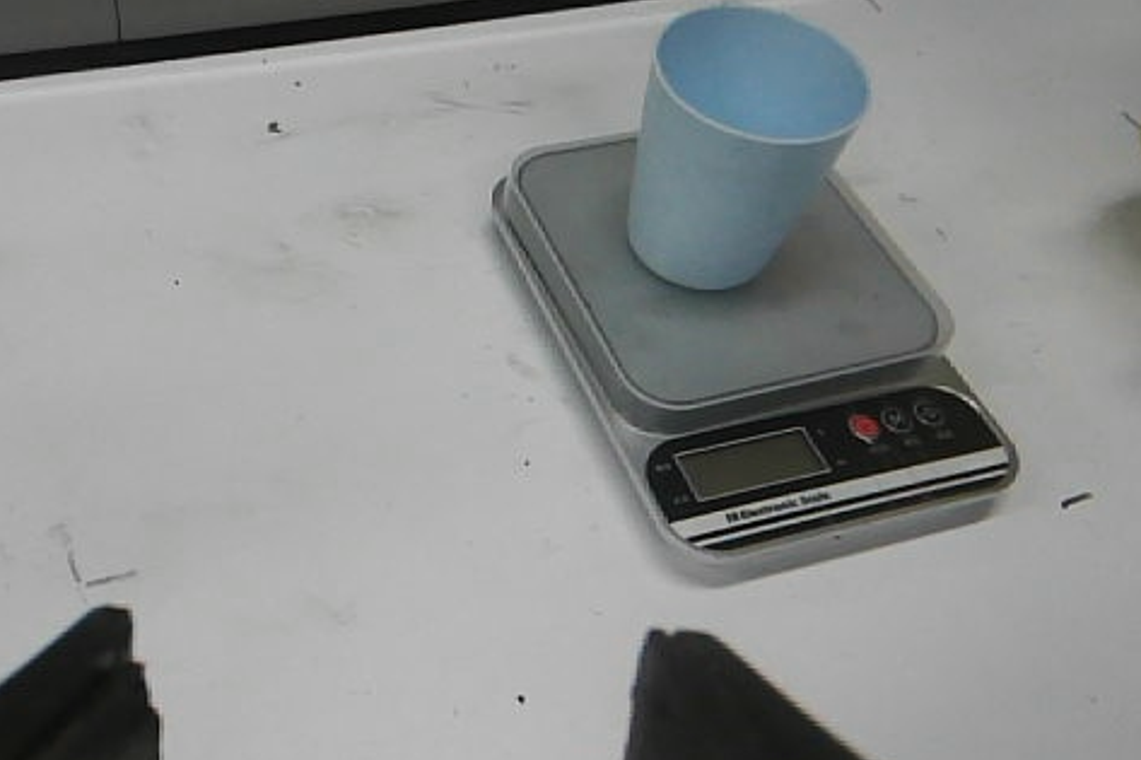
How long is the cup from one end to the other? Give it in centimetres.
10 cm

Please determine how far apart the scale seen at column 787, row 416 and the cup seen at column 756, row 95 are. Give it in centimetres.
12 cm

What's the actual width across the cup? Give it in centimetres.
6 cm

